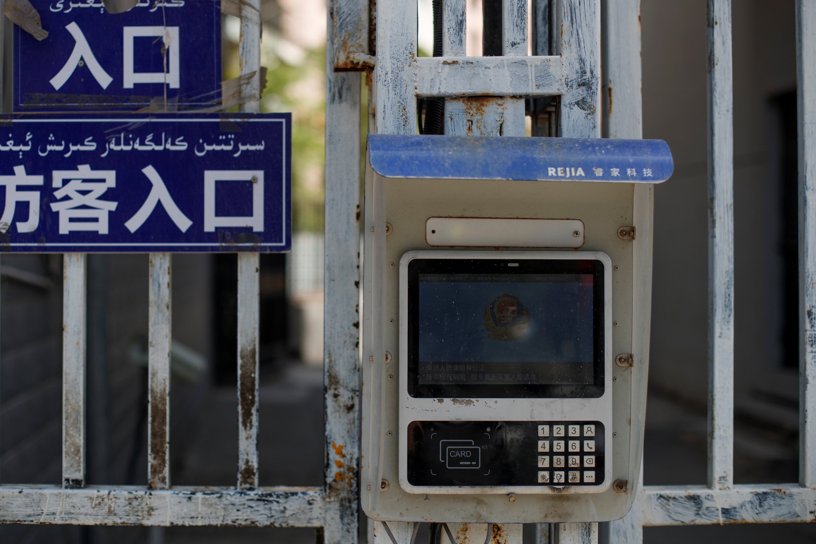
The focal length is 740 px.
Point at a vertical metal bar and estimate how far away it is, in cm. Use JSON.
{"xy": [249, 369], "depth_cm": 75.2}
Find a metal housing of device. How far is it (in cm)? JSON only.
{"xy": [505, 194], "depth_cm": 66.3}
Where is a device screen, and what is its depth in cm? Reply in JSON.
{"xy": [505, 328], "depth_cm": 65.9}
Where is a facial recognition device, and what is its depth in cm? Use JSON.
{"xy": [507, 325], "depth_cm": 65.9}
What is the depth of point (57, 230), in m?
0.752
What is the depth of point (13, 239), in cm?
75.5
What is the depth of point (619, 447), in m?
0.673
